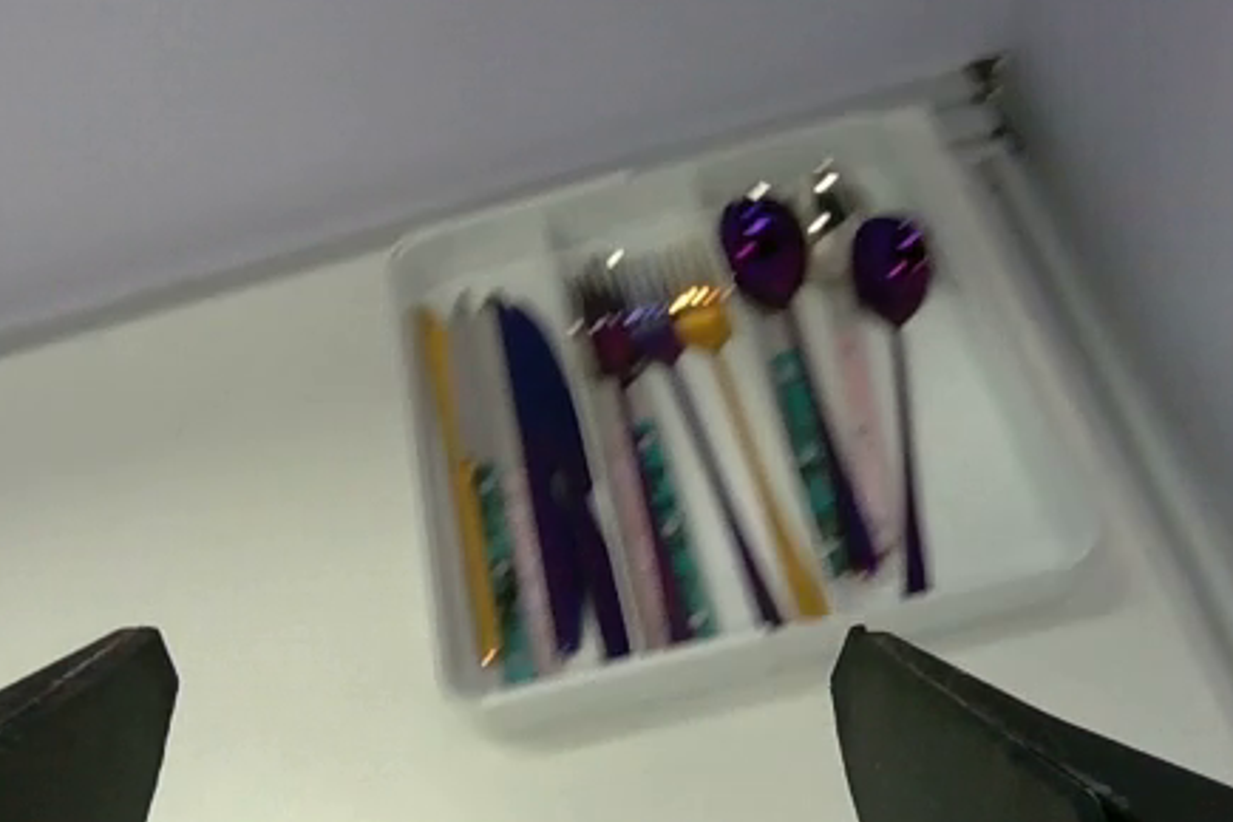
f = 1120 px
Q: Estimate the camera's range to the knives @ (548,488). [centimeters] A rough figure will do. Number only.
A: 53
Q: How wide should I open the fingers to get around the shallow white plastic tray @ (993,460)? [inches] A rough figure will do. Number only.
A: 11
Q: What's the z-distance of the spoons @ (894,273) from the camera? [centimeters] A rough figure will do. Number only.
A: 52
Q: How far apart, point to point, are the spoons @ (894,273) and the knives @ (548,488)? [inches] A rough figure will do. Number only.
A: 8
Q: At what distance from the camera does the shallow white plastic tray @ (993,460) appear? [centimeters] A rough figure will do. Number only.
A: 49
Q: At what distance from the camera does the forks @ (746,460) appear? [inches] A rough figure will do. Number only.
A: 20
